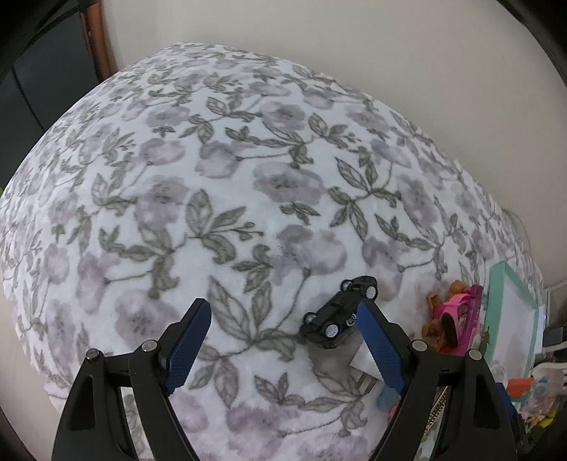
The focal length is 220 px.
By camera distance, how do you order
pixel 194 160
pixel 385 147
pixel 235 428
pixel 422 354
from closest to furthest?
pixel 422 354 → pixel 235 428 → pixel 194 160 → pixel 385 147

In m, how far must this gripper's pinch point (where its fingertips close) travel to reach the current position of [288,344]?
0.060

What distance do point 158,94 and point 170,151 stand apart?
16.9 centimetres

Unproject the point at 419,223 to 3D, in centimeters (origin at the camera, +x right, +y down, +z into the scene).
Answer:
(16.6, -2.4, 22.7)

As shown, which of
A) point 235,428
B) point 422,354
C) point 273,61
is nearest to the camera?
point 422,354

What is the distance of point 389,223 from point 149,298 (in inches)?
9.96

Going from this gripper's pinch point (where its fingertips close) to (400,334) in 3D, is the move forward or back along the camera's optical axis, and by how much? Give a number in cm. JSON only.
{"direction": "back", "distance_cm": 5.4}

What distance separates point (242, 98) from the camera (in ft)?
0.884

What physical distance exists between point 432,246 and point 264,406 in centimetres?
24.8

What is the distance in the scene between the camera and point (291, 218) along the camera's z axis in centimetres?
20.6

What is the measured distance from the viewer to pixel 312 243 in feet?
0.657

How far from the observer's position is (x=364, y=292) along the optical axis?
159mm

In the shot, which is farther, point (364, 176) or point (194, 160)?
point (364, 176)

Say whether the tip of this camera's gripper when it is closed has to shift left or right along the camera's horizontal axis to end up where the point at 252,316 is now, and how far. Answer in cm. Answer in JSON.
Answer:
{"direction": "left", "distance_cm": 2.5}

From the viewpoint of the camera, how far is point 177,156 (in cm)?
21.8

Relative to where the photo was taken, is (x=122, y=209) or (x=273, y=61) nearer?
(x=122, y=209)

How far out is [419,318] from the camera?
0.186 metres

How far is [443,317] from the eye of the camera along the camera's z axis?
0.157 metres

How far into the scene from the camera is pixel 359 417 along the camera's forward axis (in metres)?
0.145

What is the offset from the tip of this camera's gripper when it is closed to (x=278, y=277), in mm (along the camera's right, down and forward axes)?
(-3, -6, 54)

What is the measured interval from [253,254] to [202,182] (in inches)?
3.74

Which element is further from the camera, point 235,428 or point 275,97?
point 275,97

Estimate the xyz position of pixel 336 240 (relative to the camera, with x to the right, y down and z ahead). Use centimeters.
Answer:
(5.1, -0.3, 20.4)

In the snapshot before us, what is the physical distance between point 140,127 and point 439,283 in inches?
17.52

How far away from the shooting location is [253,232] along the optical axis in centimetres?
19.6

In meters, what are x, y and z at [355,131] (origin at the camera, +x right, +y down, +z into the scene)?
(0.104, -0.159, 0.269)

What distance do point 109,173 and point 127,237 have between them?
0.347 ft
